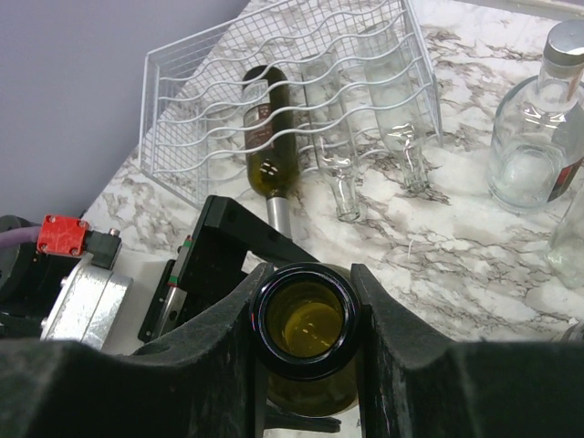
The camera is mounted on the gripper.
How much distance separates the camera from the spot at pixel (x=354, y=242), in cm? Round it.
I'd estimate 52 cm.
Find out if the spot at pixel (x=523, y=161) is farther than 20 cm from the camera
Yes
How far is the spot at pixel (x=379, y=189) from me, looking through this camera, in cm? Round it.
Maybe 54 cm.
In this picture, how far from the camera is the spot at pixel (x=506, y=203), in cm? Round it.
Roughly 45 cm from the viewpoint.
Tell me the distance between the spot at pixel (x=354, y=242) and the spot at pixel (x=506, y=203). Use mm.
194 mm
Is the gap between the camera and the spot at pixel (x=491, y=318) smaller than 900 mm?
Yes
